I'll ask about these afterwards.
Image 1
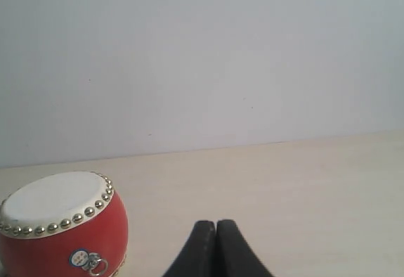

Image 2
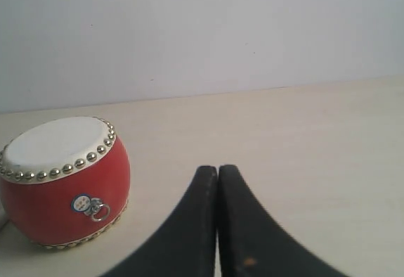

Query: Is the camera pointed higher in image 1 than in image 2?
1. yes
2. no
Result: 1. yes
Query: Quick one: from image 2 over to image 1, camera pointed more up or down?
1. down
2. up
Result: 2. up
